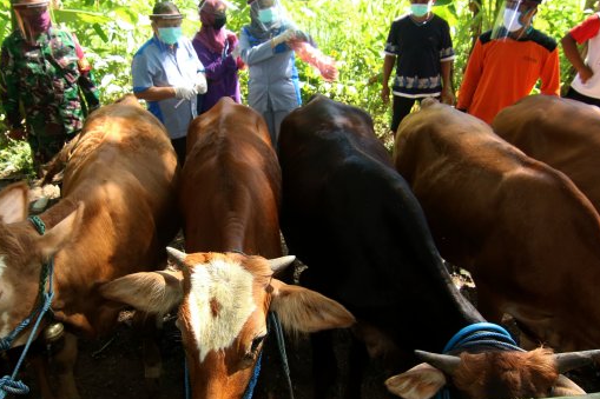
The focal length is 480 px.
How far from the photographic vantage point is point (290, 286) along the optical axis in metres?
2.68

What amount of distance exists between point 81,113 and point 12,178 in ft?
6.94

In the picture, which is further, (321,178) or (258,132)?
(258,132)

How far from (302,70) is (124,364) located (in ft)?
19.6

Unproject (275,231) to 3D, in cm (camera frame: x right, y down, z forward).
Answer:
(-18, 23, 349)

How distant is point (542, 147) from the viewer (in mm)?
4442

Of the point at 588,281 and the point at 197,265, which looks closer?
the point at 197,265

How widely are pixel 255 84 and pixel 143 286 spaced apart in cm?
322

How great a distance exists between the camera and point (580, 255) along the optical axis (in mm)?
3111

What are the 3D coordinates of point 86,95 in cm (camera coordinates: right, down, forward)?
(-250, -122, 558)

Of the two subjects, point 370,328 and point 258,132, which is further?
point 258,132

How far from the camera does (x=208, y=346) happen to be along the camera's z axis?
2.27 meters

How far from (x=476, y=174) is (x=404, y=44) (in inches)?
104

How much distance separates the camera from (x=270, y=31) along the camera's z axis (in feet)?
16.8

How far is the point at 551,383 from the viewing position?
7.40 feet

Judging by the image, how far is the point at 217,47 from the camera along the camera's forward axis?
5.44 metres

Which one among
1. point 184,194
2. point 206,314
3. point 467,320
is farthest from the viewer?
point 184,194

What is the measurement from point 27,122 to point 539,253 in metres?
5.31

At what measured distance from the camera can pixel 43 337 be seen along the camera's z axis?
2.86m

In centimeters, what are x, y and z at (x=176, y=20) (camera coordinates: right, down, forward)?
(-123, -178, 470)

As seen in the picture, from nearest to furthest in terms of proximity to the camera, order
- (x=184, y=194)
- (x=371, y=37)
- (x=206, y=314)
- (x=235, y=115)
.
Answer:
(x=206, y=314) → (x=184, y=194) → (x=235, y=115) → (x=371, y=37)

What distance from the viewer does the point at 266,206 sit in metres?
3.46

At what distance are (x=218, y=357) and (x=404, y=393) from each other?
0.90 meters
